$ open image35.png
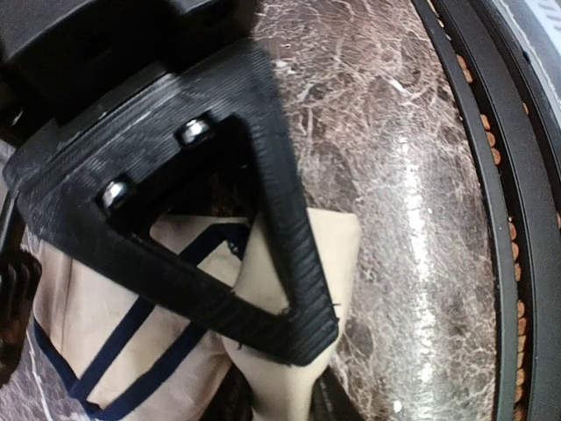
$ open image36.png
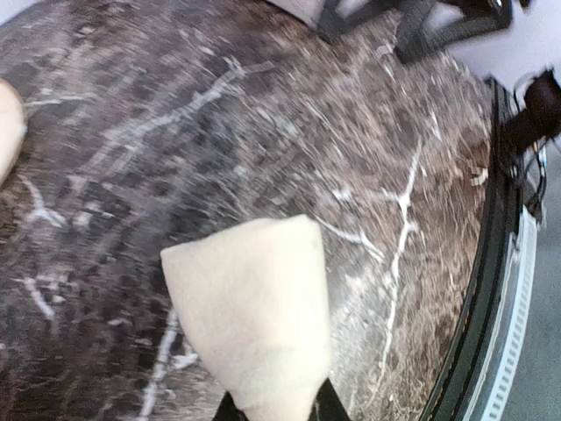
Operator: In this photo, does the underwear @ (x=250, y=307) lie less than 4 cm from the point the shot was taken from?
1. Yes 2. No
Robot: 2
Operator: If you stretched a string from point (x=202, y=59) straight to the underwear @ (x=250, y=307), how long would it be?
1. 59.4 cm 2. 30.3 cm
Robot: 2
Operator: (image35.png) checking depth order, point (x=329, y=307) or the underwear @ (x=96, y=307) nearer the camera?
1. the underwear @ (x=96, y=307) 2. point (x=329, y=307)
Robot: 2
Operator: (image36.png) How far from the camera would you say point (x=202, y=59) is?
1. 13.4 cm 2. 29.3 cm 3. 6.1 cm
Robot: 2
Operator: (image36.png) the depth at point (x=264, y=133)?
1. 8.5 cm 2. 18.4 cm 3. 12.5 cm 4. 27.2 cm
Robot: 4
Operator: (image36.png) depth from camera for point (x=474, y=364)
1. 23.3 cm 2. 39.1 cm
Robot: 1
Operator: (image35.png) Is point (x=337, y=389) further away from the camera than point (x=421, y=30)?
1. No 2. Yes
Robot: 1
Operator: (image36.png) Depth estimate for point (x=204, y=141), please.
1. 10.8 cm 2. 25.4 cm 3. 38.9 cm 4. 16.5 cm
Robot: 2
